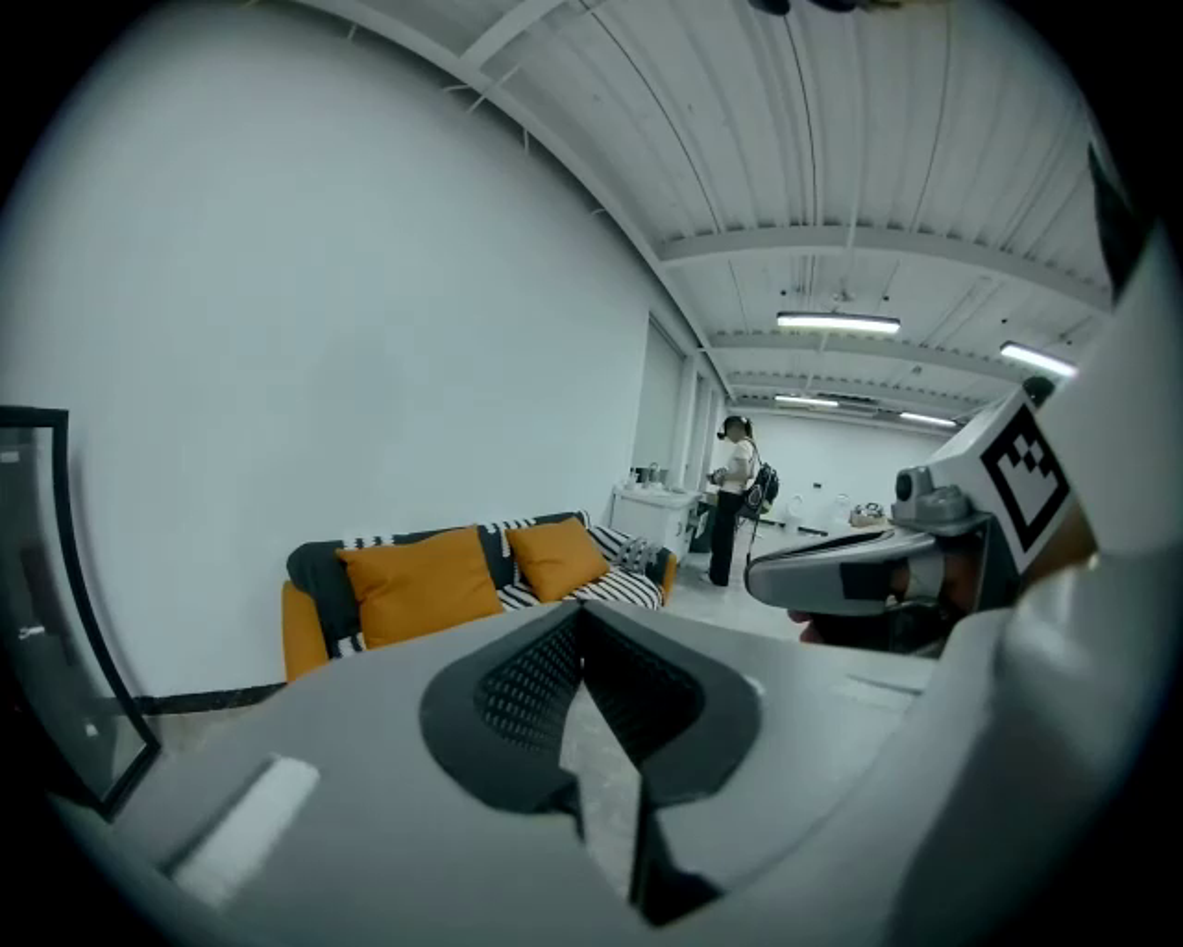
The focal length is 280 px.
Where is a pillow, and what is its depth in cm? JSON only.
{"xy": [557, 557], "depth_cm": 123.4}
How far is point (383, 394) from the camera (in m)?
0.821
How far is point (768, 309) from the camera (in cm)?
247.6
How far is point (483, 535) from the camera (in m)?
1.171
